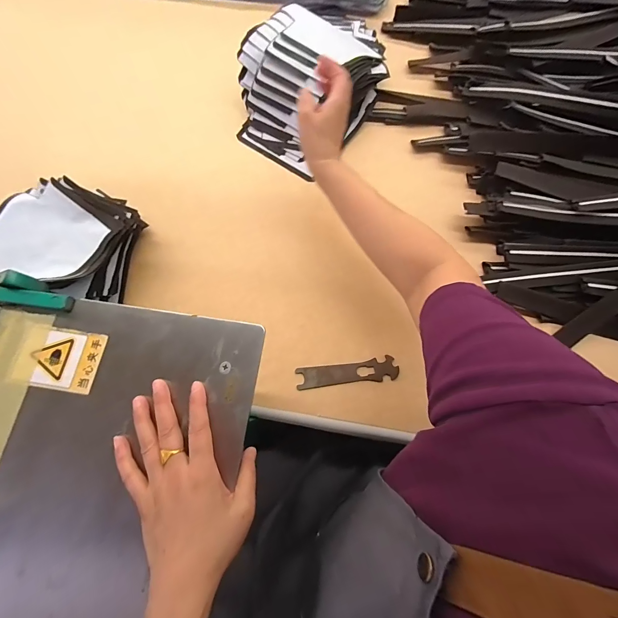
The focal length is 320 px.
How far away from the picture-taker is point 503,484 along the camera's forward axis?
17.2 centimetres

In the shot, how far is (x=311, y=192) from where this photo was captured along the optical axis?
52.8cm

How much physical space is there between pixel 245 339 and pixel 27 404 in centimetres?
22.0

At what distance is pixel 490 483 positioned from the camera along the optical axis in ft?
0.583

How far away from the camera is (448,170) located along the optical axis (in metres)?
0.532

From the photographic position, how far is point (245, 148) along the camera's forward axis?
1.822 ft

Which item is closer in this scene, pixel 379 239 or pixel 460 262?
pixel 460 262

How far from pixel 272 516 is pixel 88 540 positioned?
0.276 metres

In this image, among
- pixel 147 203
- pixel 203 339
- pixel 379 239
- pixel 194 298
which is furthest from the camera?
pixel 147 203

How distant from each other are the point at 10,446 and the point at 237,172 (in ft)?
1.526

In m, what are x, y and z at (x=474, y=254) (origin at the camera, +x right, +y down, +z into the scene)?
(0.262, -0.086, 0.499)

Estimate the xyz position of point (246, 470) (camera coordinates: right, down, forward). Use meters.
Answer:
(-0.059, 0.154, 0.302)

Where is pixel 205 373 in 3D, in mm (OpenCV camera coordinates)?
(-104, 65, 318)

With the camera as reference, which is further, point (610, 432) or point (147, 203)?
point (147, 203)

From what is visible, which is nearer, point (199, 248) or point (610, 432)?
point (610, 432)

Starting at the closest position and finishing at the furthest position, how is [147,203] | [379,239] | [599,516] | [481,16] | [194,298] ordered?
1. [599,516]
2. [379,239]
3. [194,298]
4. [147,203]
5. [481,16]

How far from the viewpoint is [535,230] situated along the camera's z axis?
47.6 centimetres

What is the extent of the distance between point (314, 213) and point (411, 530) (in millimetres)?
440

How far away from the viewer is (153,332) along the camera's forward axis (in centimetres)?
33.1

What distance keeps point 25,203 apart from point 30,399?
0.953 feet

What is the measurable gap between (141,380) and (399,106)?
0.596 meters

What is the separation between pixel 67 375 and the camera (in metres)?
0.321

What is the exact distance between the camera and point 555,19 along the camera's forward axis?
1.827ft
